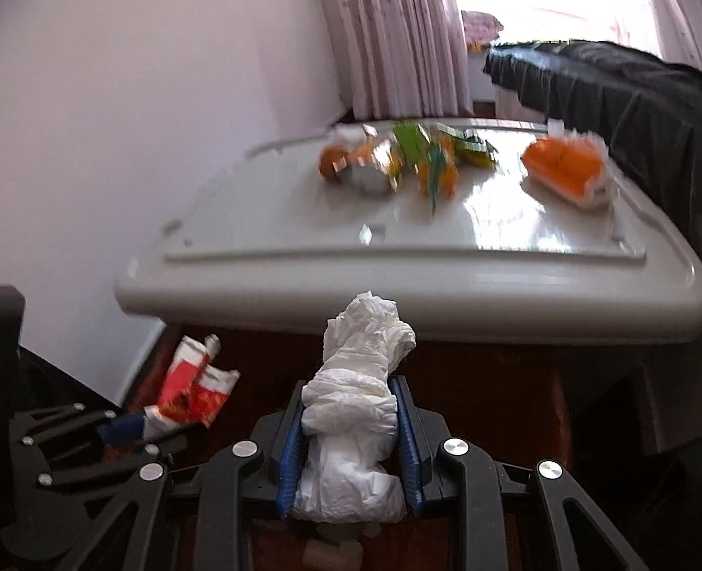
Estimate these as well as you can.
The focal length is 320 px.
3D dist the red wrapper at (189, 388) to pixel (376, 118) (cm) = 220.5
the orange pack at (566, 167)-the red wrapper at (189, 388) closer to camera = red wrapper
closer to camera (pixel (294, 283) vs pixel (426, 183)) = pixel (294, 283)
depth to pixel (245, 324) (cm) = 23.8
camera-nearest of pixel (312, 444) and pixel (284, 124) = pixel (312, 444)
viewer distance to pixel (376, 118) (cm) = 198.2
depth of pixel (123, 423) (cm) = 13.7
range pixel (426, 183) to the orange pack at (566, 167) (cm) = 15.5
